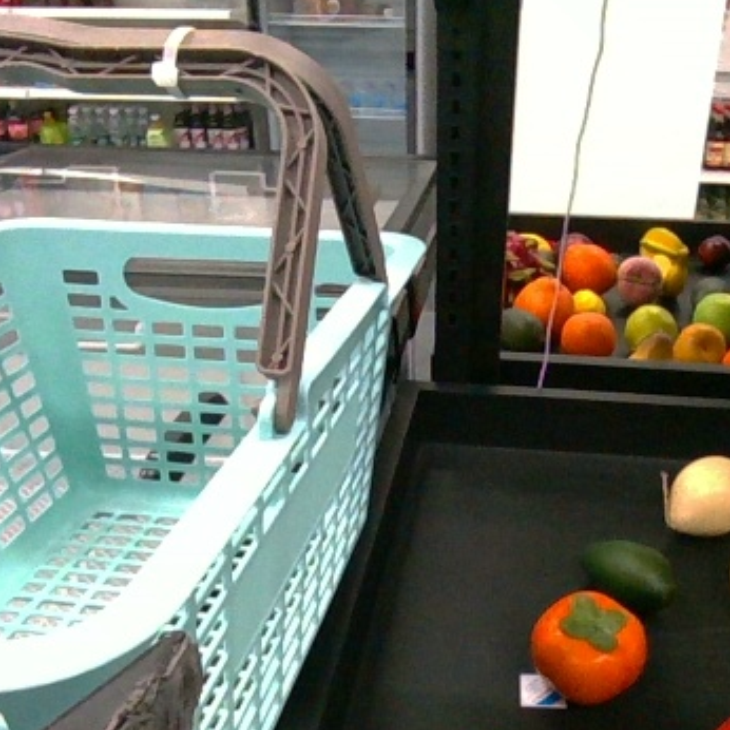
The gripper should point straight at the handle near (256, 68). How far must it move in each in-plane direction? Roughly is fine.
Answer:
Left by 78 millimetres and up by 51 millimetres
